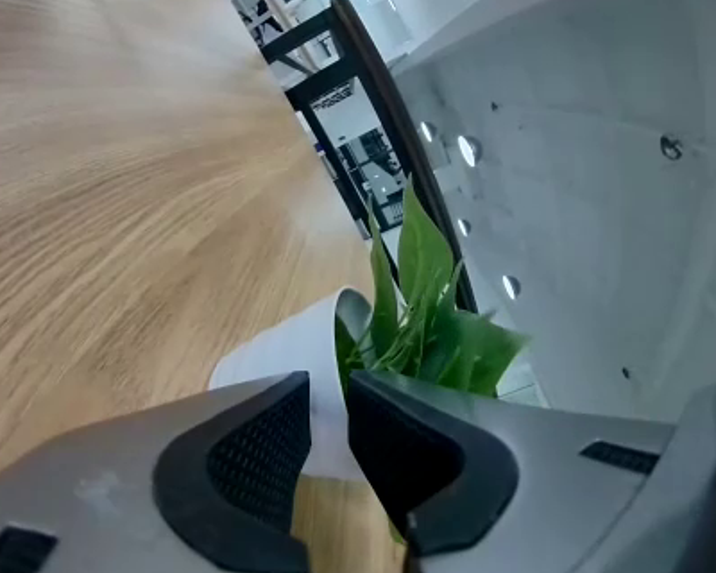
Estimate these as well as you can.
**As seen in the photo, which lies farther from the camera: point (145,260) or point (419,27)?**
Point (419,27).

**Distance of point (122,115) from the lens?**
125 millimeters.

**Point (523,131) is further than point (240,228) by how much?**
3459 millimeters.

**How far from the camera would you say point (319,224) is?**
462 millimeters.

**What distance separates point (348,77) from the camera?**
584 millimeters.

